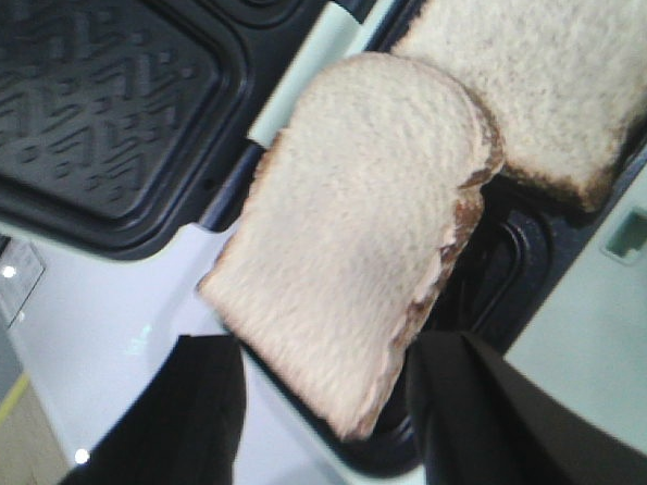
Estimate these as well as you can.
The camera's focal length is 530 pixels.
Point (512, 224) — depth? Maybe 8.1 inches.
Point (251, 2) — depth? Maybe 9.4 inches.
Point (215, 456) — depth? Maybe 3.4 inches.
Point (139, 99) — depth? Maybe 9.1 inches.
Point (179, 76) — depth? Maybe 9.3 inches.
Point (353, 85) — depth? Maybe 8.6 inches.
